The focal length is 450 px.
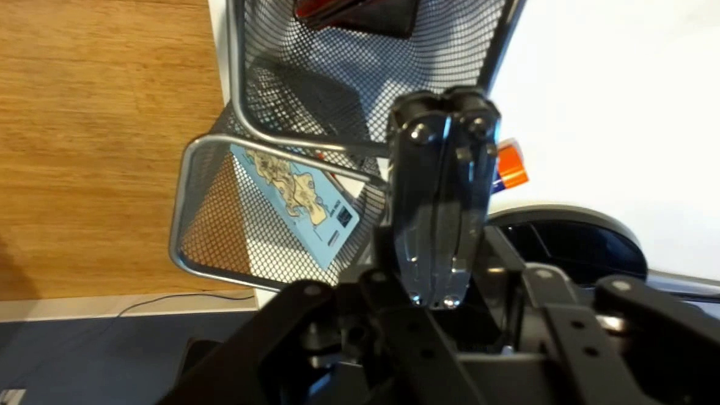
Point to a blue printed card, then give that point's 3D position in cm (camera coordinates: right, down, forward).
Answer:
(302, 199), at (-3.4, -0.2, 26.7)

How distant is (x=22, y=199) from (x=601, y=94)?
157.9cm

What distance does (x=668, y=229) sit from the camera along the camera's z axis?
1.229 feet

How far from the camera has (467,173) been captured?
0.13 m

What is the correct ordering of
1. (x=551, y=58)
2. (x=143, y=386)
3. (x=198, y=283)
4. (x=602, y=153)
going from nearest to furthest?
1. (x=551, y=58)
2. (x=602, y=153)
3. (x=143, y=386)
4. (x=198, y=283)

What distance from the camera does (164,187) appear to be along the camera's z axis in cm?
131.7

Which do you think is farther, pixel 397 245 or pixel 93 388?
pixel 93 388

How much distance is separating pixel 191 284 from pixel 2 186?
25.06 inches

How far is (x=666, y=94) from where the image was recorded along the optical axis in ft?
0.96

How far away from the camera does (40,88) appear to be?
1.10 meters

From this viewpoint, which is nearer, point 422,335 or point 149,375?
point 422,335

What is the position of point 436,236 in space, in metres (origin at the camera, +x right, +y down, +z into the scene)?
(0.024, 0.011, 0.141)

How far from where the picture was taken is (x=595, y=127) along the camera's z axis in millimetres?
310

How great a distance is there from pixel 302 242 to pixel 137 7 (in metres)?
0.94

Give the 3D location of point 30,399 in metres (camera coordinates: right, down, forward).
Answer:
(-1.061, 0.637, 1.425)

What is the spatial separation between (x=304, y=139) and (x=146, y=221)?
1377 mm

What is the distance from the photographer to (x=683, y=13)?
25.9 centimetres

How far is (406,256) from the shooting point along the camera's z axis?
144mm
